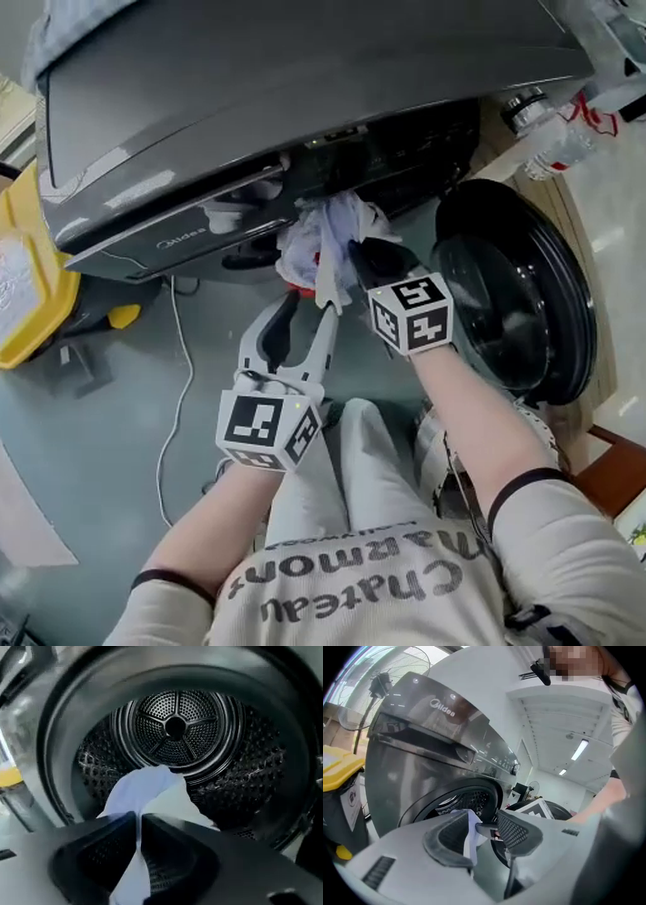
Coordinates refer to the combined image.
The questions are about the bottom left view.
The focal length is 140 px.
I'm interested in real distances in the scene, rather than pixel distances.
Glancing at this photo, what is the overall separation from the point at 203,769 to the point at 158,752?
22.9 centimetres

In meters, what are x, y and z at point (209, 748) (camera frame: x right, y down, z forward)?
(0.222, -0.116, 0.614)

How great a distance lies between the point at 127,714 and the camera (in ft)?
1.759

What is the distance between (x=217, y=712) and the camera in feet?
1.710

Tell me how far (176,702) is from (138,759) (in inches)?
12.46

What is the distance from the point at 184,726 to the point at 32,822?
34.19 inches

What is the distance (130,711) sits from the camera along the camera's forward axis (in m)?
0.533

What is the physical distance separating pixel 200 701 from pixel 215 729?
0.138 m

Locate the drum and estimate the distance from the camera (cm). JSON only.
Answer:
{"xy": [177, 725], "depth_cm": 57.3}

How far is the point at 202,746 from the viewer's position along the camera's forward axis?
0.616 meters

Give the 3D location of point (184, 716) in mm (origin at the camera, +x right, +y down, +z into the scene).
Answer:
(106, -245, 549)

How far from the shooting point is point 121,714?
1.726ft

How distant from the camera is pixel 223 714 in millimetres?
517

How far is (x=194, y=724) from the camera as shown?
0.562 m

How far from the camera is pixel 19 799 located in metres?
0.420
